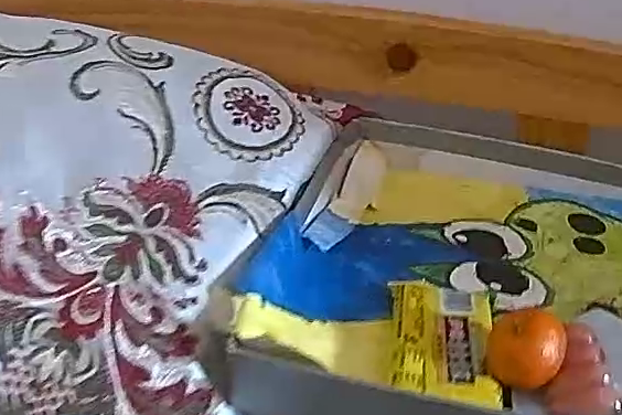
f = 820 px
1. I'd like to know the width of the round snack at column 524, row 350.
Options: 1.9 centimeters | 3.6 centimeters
3.6 centimeters
